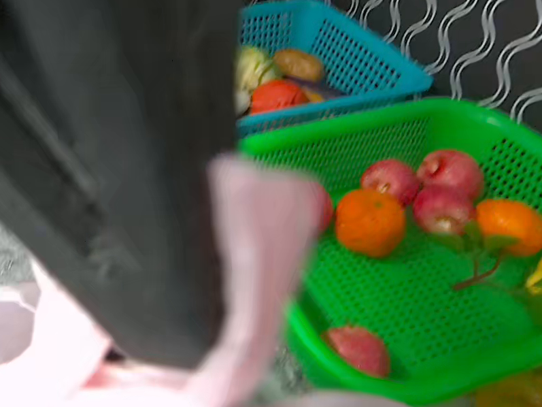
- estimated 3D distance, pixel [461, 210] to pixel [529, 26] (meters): 0.220
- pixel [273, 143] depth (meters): 0.538
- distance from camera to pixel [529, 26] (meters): 0.633
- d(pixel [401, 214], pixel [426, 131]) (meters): 0.145
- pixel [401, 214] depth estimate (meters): 0.564
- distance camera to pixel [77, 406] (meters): 0.073
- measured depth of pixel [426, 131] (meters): 0.660
